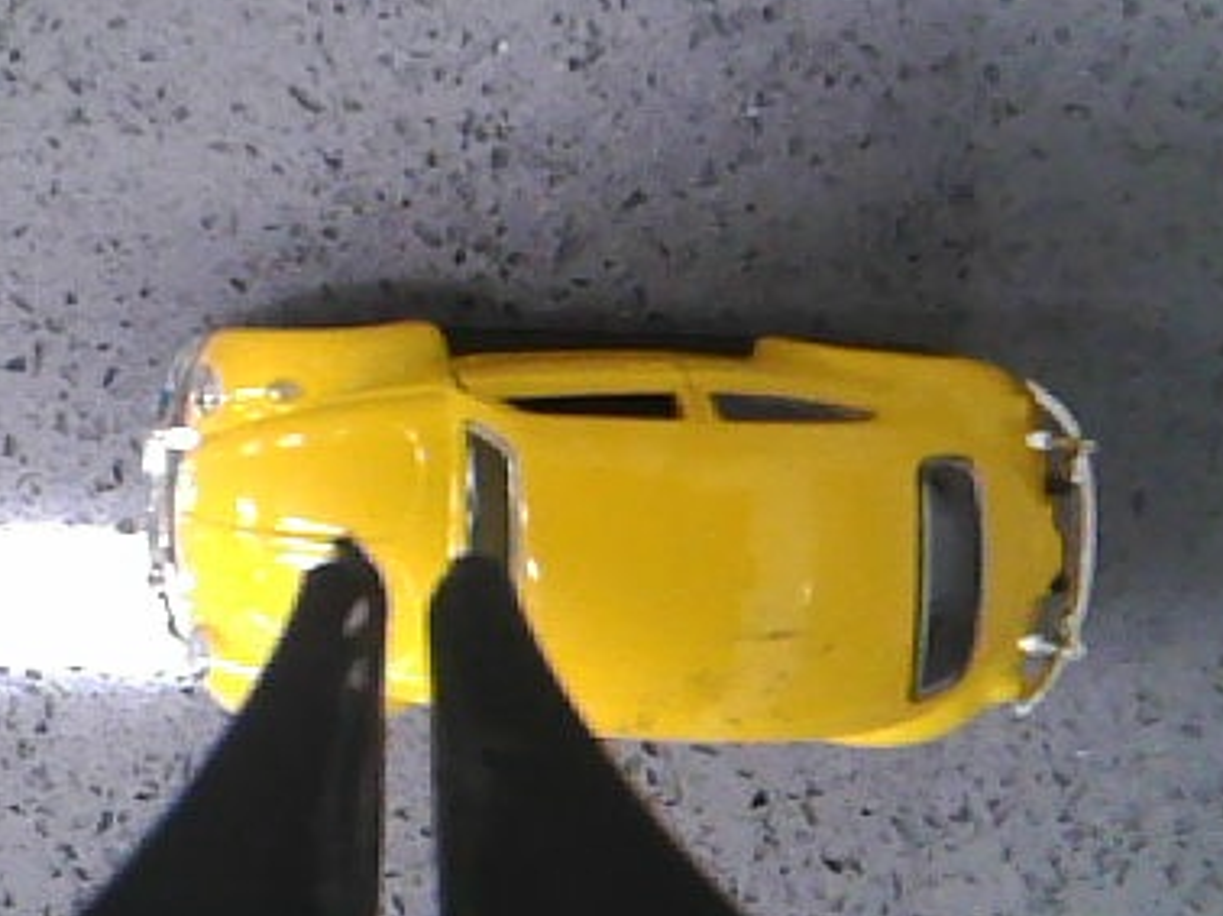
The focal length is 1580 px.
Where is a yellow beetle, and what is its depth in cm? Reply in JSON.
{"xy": [778, 538], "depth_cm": 16.7}
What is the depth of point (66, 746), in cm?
20.7
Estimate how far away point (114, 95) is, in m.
0.205
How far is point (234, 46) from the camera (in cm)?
20.5
